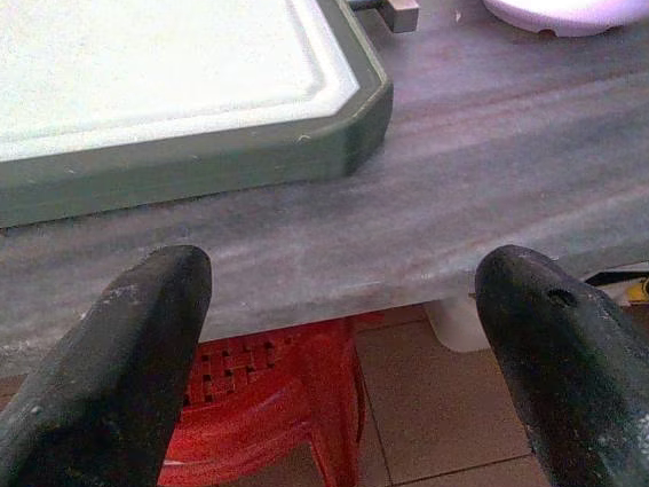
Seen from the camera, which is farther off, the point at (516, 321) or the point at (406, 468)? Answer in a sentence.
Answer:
From the camera's viewpoint, the farther of the point at (516, 321) and the point at (406, 468) is the point at (406, 468).
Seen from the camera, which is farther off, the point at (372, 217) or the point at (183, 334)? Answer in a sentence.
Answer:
From the camera's viewpoint, the farther of the point at (372, 217) and the point at (183, 334) is the point at (372, 217).
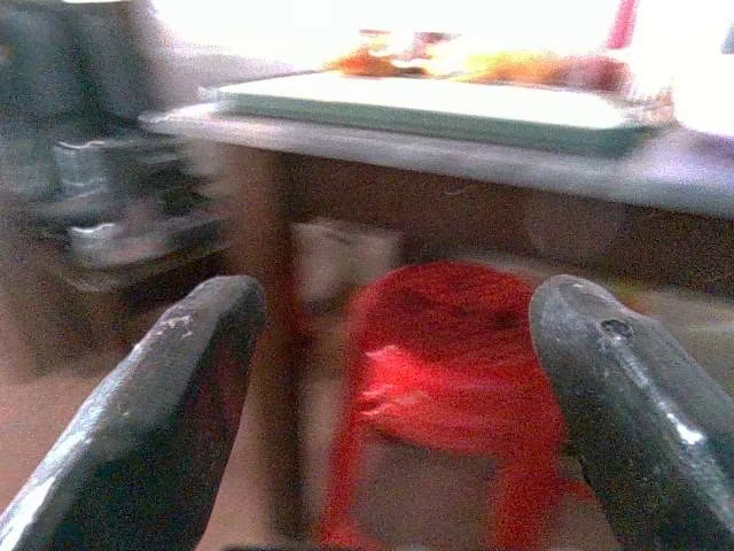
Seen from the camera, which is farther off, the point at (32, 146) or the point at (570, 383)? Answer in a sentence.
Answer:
From the camera's viewpoint, the farther of the point at (32, 146) and the point at (570, 383) is the point at (32, 146).
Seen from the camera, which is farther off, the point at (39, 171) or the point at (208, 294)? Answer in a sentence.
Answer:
From the camera's viewpoint, the farther of the point at (39, 171) and the point at (208, 294) is the point at (39, 171).
